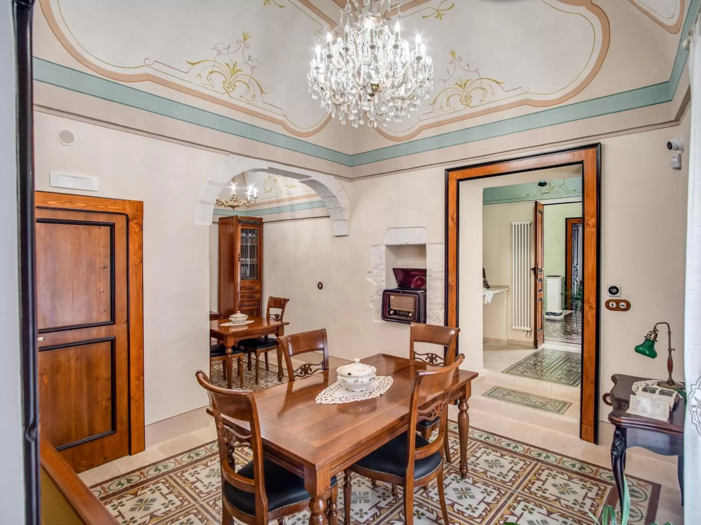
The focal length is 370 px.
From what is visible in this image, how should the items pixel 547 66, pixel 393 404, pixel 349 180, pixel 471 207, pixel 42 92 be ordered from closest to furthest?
1. pixel 393 404
2. pixel 42 92
3. pixel 547 66
4. pixel 471 207
5. pixel 349 180

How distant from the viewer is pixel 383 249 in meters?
4.41

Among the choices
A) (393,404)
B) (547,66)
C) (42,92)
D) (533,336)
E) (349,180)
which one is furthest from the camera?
(533,336)

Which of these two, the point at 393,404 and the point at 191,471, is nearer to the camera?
the point at 393,404

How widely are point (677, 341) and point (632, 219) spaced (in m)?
0.96

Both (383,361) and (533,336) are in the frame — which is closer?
(383,361)

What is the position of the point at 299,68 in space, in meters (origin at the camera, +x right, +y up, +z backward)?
(-0.52, 1.97, -3.74)

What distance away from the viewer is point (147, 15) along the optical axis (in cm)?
273

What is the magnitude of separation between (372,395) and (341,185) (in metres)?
3.13

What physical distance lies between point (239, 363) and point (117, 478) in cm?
168

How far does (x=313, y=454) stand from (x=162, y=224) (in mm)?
2383

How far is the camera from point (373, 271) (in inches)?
177

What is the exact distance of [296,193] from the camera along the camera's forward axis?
574 cm

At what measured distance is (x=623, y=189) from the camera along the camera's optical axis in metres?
2.84

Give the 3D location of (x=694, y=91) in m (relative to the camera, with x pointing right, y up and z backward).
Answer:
(1.34, 0.67, -1.39)

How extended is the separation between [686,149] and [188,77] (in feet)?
12.6

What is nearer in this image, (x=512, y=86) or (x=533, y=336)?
(x=512, y=86)

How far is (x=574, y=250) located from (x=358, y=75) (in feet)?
27.3

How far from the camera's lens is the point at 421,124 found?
4.04 m

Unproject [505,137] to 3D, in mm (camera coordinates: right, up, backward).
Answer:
(1481, 1191, -3454)

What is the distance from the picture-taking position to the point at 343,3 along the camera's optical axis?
342 centimetres

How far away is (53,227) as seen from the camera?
8.38 feet

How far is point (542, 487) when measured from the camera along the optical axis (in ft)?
7.87
